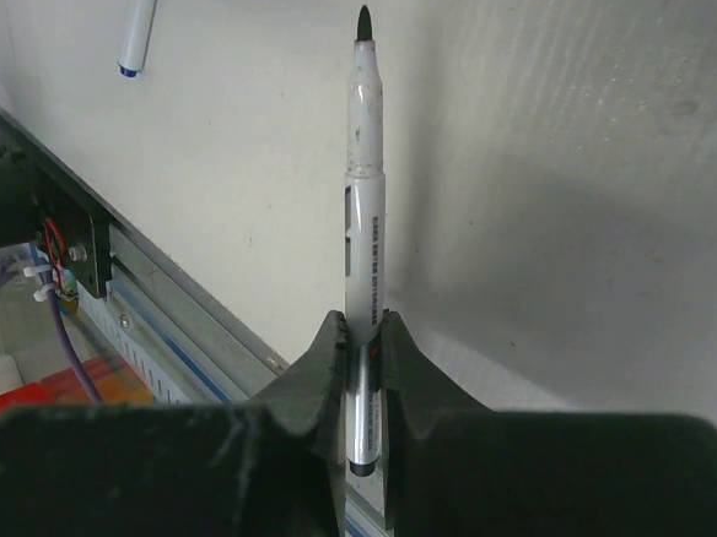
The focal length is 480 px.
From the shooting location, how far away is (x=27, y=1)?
0.288 meters

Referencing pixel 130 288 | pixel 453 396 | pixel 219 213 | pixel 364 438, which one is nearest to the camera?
pixel 453 396

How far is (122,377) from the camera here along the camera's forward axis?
0.364 metres

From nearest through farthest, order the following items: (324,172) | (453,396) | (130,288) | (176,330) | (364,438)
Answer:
(453,396) → (364,438) → (324,172) → (176,330) → (130,288)

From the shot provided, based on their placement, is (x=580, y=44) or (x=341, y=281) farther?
(x=341, y=281)

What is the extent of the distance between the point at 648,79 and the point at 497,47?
3.4cm

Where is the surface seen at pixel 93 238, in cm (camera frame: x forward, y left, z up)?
(30.3, 16.6, 1.9)

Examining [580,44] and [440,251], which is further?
[440,251]

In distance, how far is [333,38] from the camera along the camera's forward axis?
14.3cm

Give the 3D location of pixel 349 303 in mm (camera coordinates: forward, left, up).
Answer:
(127, 2, -9)

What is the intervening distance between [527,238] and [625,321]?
1.18 inches

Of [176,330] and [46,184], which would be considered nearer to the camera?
[176,330]

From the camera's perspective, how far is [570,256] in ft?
0.372

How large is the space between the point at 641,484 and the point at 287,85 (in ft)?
0.515

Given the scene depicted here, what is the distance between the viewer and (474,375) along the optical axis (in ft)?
0.466

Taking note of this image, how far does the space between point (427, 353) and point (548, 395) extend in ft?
0.127

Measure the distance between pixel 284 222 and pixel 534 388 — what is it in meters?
0.106

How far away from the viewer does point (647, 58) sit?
0.303 ft

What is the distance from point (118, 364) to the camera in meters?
0.360

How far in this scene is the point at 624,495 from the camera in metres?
0.030

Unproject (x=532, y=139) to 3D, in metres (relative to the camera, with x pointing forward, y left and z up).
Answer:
(0.112, -0.041, 0.031)

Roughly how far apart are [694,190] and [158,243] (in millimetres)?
239

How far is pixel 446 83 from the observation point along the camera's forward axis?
123 millimetres
